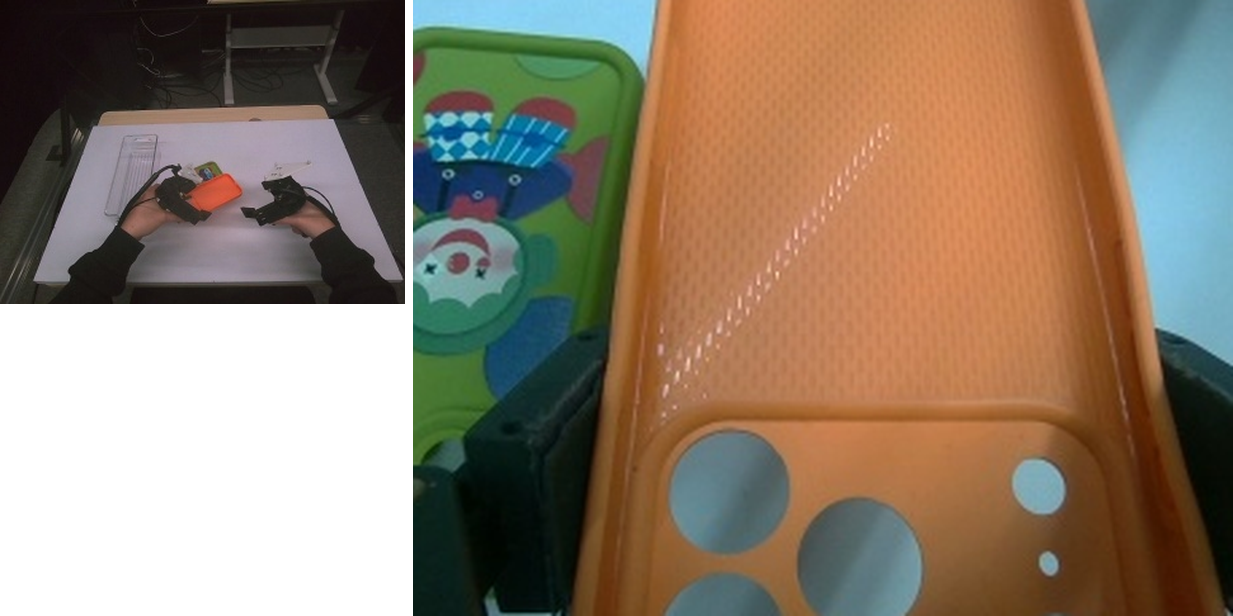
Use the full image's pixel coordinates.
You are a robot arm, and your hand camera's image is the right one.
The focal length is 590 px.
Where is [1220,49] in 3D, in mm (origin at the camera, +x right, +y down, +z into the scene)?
(139, -90, 204)

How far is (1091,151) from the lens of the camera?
0.094 metres

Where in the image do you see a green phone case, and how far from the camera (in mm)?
(422,262), 151 mm

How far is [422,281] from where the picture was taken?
149 mm

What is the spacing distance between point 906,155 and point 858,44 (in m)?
0.025

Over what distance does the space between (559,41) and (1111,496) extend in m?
0.183

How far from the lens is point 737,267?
0.086 meters

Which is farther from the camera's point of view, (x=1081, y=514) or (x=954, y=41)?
(x=954, y=41)

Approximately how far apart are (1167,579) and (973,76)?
0.267 feet

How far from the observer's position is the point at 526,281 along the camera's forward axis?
0.495ft

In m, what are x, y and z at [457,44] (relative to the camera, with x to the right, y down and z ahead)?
(-0.108, -0.078, 0.171)

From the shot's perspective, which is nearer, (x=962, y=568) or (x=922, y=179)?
(x=962, y=568)

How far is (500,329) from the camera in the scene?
14.6 centimetres

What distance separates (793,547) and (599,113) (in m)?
0.141

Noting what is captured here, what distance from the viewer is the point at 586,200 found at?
0.159 metres

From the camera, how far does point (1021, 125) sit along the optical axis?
0.099m

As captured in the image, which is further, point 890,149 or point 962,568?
point 890,149

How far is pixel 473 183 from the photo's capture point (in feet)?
0.518
